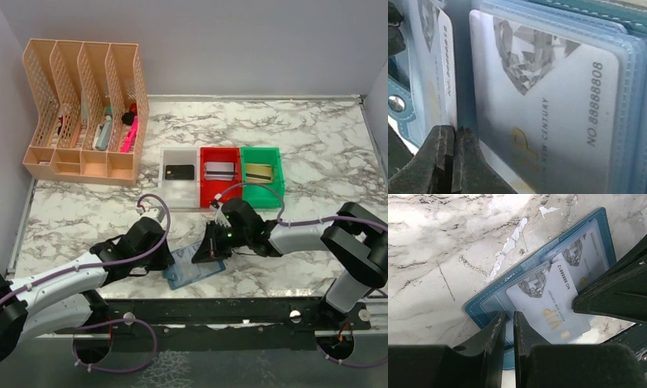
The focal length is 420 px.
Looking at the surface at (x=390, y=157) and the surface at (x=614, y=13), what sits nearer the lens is the surface at (x=614, y=13).
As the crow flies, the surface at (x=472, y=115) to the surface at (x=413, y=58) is 4.7 cm.
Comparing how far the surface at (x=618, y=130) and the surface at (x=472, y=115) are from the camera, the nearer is the surface at (x=618, y=130).
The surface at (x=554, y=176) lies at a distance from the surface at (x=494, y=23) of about 5.2 cm.
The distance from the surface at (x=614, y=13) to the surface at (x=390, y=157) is 21.5 cm.
